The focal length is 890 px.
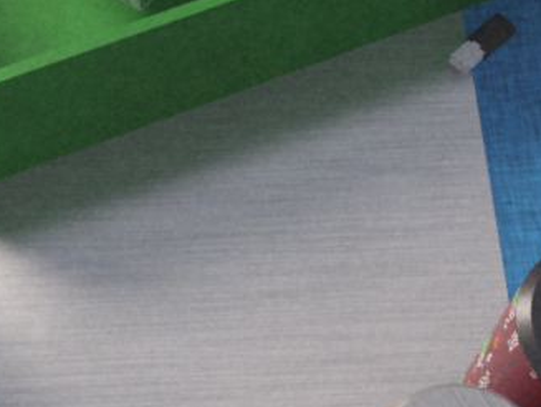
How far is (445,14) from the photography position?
521mm

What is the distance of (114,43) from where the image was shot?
0.424 metres

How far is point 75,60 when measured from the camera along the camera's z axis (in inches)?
16.60

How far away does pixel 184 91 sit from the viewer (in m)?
0.478

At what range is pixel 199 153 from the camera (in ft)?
1.578

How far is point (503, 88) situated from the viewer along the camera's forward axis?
500mm

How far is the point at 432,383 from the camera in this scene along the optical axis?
0.420 metres

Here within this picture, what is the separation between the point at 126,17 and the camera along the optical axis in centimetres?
52.1
